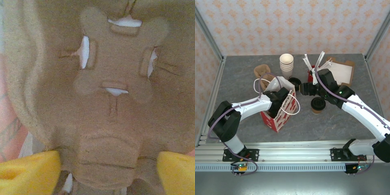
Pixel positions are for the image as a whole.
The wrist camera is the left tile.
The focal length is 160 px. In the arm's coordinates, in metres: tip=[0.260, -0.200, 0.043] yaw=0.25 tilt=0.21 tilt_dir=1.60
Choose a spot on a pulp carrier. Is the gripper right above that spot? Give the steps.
Pulp carrier: at (116, 81)
Where the gripper would land: (108, 156)
Gap right in the picture ≈ 0.007 m
Gap up in the picture ≈ 0.040 m
Picture right, in the arm's axes = (cos(yaw), sin(yaw)) = (cos(0.25), sin(0.25)) = (0.969, 0.247)
Picture up, in the arm's axes = (-sin(yaw), cos(yaw)) = (-0.247, 0.969)
Move = gap right * picture right + gap up * picture up = 0.007 * (0.969, 0.247) + 0.040 * (-0.247, 0.969) = (-0.003, 0.040) m
Goal = tip + move = (0.260, -0.200) + (-0.003, 0.040) = (0.257, -0.160) m
Distance to move = sqrt((-0.003)^2 + 0.040^2) = 0.040 m
Lined up (within 0.02 m)? 0.040 >= 0.02, so no
